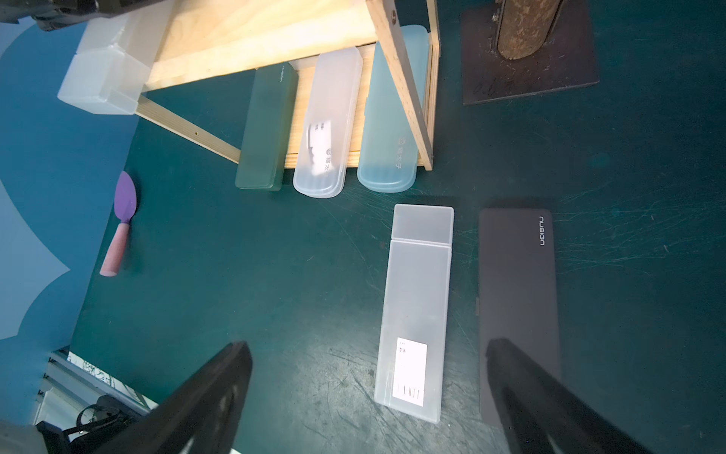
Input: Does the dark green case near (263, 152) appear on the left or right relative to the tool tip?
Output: Left.
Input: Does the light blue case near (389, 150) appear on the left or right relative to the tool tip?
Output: Right.
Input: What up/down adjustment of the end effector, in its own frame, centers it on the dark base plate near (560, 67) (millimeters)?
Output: 103mm up.
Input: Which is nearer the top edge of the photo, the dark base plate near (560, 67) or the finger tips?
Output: The dark base plate near (560, 67).
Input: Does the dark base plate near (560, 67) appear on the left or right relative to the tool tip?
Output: Right.
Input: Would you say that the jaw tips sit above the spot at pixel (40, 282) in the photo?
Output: No.
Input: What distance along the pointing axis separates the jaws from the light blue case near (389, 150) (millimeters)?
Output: Approximately 261mm.
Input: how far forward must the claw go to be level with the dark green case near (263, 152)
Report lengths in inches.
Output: Approximately 12.9in.
